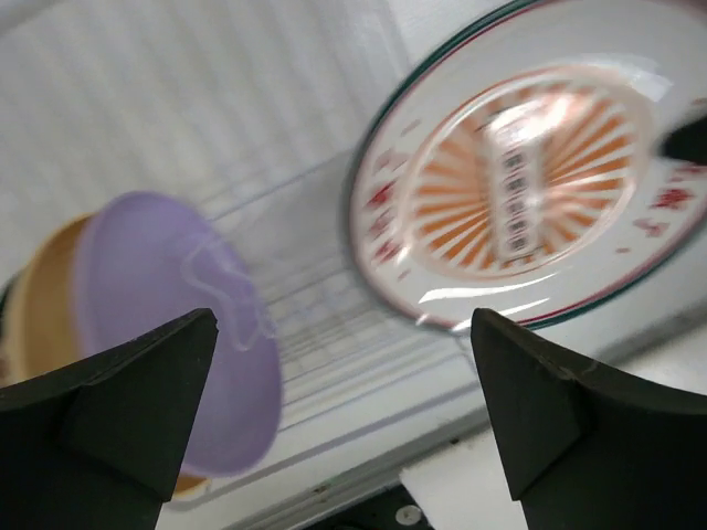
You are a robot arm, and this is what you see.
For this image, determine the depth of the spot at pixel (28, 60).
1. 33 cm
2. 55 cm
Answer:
1
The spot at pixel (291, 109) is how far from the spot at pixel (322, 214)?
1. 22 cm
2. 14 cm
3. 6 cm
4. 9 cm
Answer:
4
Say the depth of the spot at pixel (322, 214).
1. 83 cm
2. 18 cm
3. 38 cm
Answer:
3
